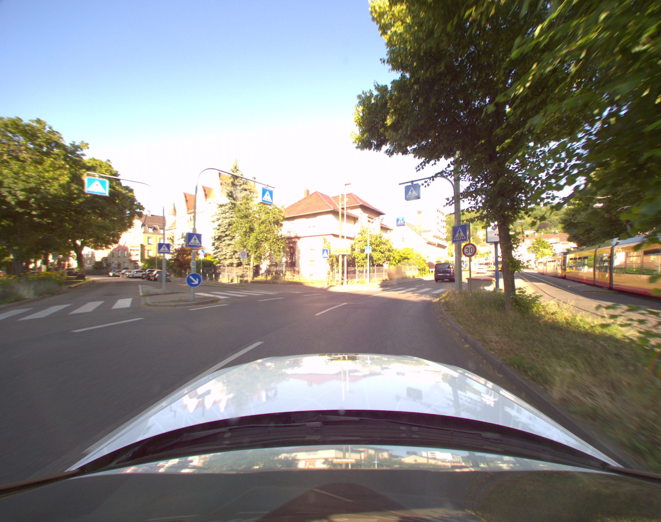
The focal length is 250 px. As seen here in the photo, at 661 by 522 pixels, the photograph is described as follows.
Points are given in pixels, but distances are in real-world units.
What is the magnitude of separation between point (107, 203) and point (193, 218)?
33.7 m

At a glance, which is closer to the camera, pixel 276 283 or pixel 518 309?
pixel 518 309

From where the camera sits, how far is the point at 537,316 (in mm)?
6617

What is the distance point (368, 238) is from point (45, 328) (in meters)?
27.0

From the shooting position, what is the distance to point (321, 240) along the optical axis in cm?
2640

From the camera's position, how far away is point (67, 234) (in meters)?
19.1

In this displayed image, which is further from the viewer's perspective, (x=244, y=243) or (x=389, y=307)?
(x=244, y=243)

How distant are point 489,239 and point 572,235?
46.6 feet

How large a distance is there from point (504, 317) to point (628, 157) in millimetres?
5167

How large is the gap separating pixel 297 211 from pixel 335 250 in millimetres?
11740

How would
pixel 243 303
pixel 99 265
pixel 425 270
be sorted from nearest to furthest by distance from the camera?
pixel 243 303 < pixel 425 270 < pixel 99 265

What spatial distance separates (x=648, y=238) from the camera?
3165mm

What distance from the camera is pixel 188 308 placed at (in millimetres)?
9850

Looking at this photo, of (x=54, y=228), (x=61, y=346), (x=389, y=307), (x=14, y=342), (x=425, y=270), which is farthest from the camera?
(x=425, y=270)

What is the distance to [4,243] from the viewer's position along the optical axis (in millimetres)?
15736

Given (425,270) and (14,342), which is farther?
(425,270)

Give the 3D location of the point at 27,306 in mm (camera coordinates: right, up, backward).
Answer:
(-14703, -2220, -11812)

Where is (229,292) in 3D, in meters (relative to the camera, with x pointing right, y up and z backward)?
(-7.55, -2.29, -17.61)

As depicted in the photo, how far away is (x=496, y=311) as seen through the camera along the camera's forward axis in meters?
7.18

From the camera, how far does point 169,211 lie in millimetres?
60937

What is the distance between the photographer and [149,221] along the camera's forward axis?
7161 cm

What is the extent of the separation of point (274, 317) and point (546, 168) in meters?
6.98

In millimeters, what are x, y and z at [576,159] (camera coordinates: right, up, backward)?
(2612, 1068, -2671)
